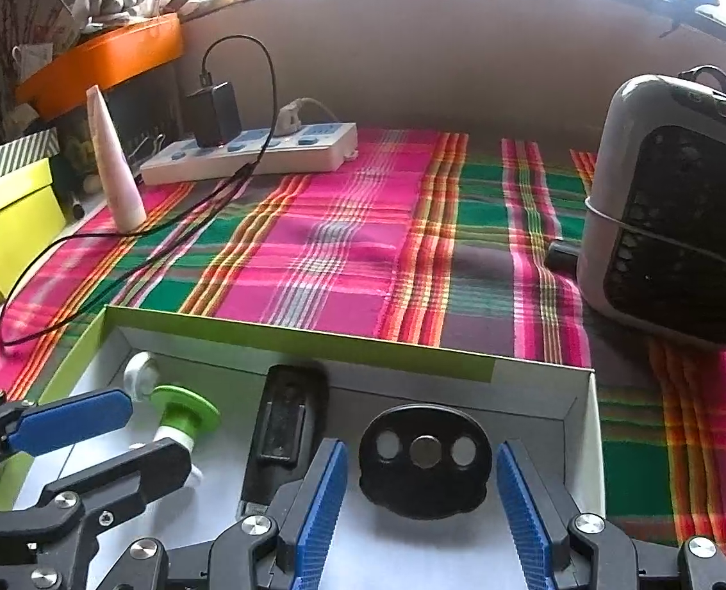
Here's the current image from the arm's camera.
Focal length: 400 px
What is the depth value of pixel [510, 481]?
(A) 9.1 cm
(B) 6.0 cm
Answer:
(A)
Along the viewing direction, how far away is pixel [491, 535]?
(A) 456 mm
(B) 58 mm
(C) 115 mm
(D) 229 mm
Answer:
(C)
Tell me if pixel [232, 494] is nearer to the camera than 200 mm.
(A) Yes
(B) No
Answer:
(A)
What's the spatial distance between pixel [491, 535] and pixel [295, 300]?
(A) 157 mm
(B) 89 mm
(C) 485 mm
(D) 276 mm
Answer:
(A)
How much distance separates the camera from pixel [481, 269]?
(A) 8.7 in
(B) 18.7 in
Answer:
(A)
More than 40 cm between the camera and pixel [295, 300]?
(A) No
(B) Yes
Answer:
(A)
